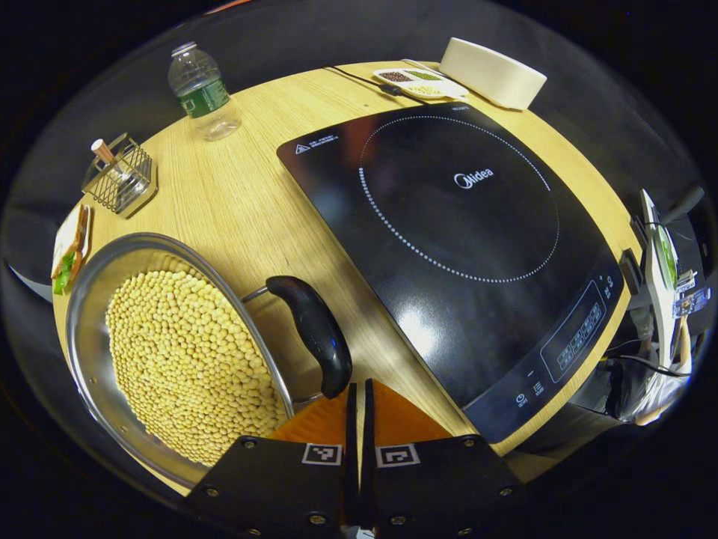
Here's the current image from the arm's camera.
what is distance of the wooden table seen at 245,195 to the camera
Roughly is fine. Tell me briefly. Around 22 cm.
what is distance of the black induction cooktop seen at 462,247 to the camera
Roughly is fine. Tell me briefly. Around 15 cm.
what is distance of point 300,162 to the camera
Roughly is fine. Tell me briefly. Around 17 cm.
what is distance of point 531,151 to the camera
Roughly is fine. Tell me briefly. Around 20 cm.
what is distance of point 466,242 to the camera
Roughly is fine. Tell me briefly. Around 15 cm.
what is distance of point 260,373 to the camera
Roughly is fine. Tell me briefly. Around 15 cm.
Point 399,373 — depth? Roughly is fine. Tell me briefly. 17 cm, roughly.
